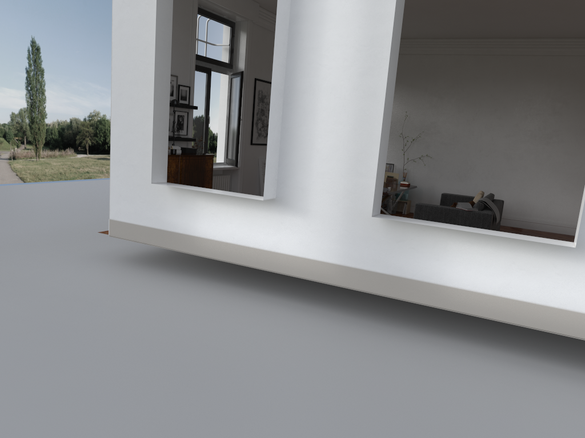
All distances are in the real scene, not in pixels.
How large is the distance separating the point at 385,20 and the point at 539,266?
286 centimetres

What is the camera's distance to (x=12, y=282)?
614cm

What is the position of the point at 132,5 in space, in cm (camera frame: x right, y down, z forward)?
(-206, -290, 653)

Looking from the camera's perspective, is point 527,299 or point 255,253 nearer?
point 527,299

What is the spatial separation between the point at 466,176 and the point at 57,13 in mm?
9144

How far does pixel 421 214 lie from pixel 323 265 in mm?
3375

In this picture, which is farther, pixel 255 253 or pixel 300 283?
pixel 300 283

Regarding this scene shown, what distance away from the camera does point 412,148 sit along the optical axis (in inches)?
472

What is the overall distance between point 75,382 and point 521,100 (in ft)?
33.9

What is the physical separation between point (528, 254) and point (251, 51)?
6.87 m

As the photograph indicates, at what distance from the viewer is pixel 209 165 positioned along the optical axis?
26.6ft

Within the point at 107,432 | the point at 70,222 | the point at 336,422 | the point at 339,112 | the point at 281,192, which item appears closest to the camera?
the point at 107,432

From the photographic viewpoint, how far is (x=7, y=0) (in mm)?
8798

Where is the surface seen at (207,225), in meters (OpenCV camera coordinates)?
(-1.08, -0.06, 6.48)

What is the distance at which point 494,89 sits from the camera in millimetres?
11037

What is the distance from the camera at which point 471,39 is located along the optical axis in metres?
11.1

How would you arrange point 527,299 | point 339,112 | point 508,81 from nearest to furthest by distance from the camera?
point 527,299 < point 339,112 < point 508,81

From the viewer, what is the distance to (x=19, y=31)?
29.7 ft

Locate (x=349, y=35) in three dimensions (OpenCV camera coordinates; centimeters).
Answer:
(60, -205, 533)

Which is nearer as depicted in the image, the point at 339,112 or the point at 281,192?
the point at 339,112

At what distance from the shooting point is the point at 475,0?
27.0ft

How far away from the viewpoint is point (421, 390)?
14.1 ft

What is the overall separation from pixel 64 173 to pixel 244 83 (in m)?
4.15
